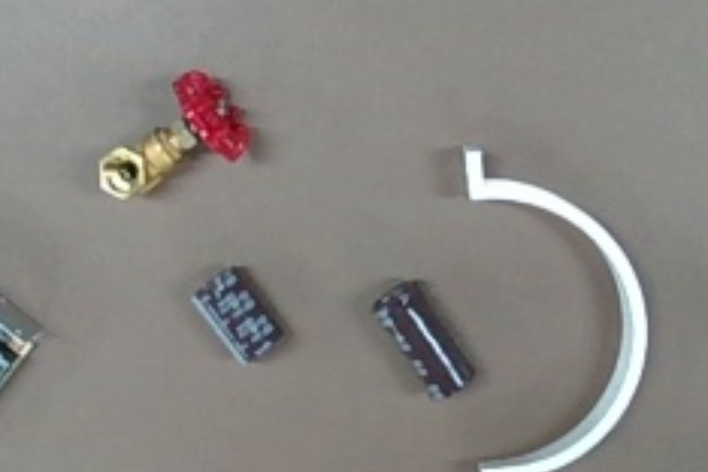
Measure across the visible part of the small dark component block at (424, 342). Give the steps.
True span ≈ 6.5 cm
Edge pixels: (393, 289), (455, 393)
Span in the image = √((455 - 393)² + (393 - 289)²) = 121 px
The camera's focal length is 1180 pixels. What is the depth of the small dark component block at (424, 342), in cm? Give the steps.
Depth = focal length × true span / span in the image = 1180 × 6.5 / 121 = 63.4 cm
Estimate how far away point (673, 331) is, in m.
0.644
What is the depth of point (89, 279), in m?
0.649
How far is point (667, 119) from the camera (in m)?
0.624
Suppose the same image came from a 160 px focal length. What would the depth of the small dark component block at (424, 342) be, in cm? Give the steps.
Depth = focal length × true span / span in the image = 160 × 6.5 / 121 = 8.6 cm
